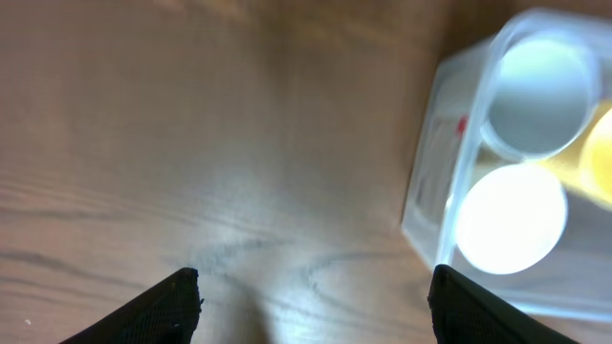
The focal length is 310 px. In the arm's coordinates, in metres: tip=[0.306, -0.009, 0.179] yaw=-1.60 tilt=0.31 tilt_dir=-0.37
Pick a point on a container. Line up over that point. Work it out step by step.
Container: at (559, 288)
Spot straight below the gripper: (285, 175)
Error right in the image ≈ 0.296 m
Error up in the image ≈ -0.127 m
Image right, in the arm's axes = (cos(yaw), sin(yaw)) = (cos(-1.60), sin(-1.60)) = (-0.029, -1.000)
Image up, in the arm's axes = (-sin(yaw), cos(yaw)) = (1.000, -0.029)
Move = error right × image right + error up × image up = 0.296 × (-0.029, -1.000) + (-0.127) × (1.000, -0.029) = (-0.136, -0.292) m
New position = tip + move = (0.306, -0.009) + (-0.136, -0.292) = (0.170, -0.301) m
Distance to move = √((-0.136)² + (-0.292)²) = 0.322 m
Lined up to begin with (within 0.02 m)? 0.322 ≥ 0.02, so no
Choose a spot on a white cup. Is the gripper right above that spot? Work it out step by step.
White cup: at (547, 82)
Spot straight below the gripper: (285, 175)
Error right in the image ≈ 0.190 m
Error up in the image ≈ 0.078 m
Image right, in the arm's axes = (cos(yaw), sin(yaw)) = (cos(-1.60), sin(-1.60)) = (-0.029, -1.000)
Image up, in the arm's axes = (-sin(yaw), cos(yaw)) = (1.000, -0.029)
Move = error right × image right + error up × image up = 0.190 × (-0.029, -1.000) + 0.078 × (1.000, -0.029) = (0.072, -0.192) m
New position = tip + move = (0.306, -0.009) + (0.072, -0.192) = (0.378, -0.201) m
Distance to move = √(0.072² + (-0.192)²) = 0.205 m
Lined up (within 0.02 m)? 0.205 ≥ 0.02, so no
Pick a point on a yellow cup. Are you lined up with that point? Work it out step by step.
Yellow cup: at (580, 165)
Spot straight below the gripper: (285, 175)
Error right in the image ≈ 0.205 m
Error up in the image ≈ 0.019 m
Image right, in the arm's axes = (cos(yaw), sin(yaw)) = (cos(-1.60), sin(-1.60)) = (-0.029, -1.000)
Image up, in the arm's axes = (-sin(yaw), cos(yaw)) = (1.000, -0.029)
Move = error right × image right + error up × image up = 0.205 × (-0.029, -1.000) + 0.019 × (1.000, -0.029) = (0.013, -0.206) m
New position = tip + move = (0.306, -0.009) + (0.013, -0.206) = (0.319, -0.215) m
Distance to move = √(0.013² + (-0.206)²) = 0.206 m
Lined up (within 0.02 m)? 0.206 ≥ 0.02, so no
